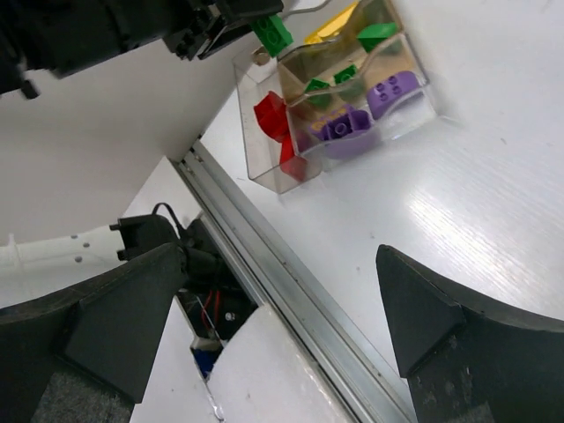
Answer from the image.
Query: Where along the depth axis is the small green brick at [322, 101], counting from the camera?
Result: 436 millimetres
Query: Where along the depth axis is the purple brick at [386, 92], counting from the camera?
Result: 405 millimetres
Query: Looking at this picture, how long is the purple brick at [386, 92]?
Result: 62 millimetres
